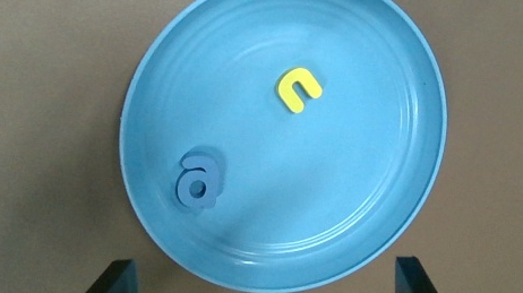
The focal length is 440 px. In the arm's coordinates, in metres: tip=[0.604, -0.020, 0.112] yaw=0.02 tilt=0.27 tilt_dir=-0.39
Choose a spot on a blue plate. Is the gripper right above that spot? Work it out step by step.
Blue plate: at (283, 120)
Spot straight below the gripper: (233, 164)
Gap right in the image ≈ 0.032 m
Gap up in the image ≈ 0.025 m
Image right, in the arm's axes = (cos(yaw), sin(yaw)) = (cos(0.02), sin(0.02)) = (1.000, 0.020)
Image up, in the arm's axes = (-sin(yaw), cos(yaw)) = (-0.020, 1.000)
Move = gap right × image right + gap up × image up = 0.032 × (1.000, 0.020) + 0.025 × (-0.020, 1.000) = (0.032, 0.026) m
Target = tip + move = (0.604, -0.020) + (0.032, 0.026) = (0.636, 0.006) m
Distance to move = √(0.032² + 0.026²) = 0.041 m
Lined up (within 0.02 m)? 0.041 ≥ 0.02, so no
